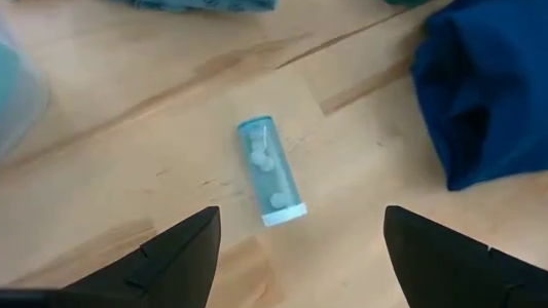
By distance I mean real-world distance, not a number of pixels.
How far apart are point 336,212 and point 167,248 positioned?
15.9cm

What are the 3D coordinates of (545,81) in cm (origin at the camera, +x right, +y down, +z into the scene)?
(14.8, -4.0, 18.1)

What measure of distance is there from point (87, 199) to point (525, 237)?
0.999 ft

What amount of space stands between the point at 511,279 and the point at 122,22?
225 millimetres

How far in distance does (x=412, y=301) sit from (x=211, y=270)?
57 mm

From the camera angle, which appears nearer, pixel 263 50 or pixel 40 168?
pixel 40 168

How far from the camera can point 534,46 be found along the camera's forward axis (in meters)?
0.18

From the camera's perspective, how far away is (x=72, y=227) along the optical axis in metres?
0.18

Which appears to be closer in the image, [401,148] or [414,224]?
[414,224]

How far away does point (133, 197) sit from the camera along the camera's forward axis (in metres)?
0.19

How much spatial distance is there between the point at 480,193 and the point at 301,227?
14.2 cm

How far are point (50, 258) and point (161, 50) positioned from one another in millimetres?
134

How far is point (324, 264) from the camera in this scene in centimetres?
21.0

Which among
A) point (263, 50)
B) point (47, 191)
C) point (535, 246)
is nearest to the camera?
point (47, 191)

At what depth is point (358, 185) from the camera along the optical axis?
225mm

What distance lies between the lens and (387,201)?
0.23 metres

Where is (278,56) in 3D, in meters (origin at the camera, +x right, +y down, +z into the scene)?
(0.003, -0.066, 0.226)

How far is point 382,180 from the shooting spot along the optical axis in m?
0.23

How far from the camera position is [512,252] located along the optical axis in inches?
9.60

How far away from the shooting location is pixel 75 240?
7.10 inches

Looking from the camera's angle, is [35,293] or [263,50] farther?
[263,50]

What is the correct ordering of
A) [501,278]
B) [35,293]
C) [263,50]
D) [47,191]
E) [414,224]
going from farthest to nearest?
[263,50] > [47,191] > [414,224] > [501,278] > [35,293]

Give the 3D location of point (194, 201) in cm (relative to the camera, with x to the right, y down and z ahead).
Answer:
(-4.7, 2.9, 19.8)
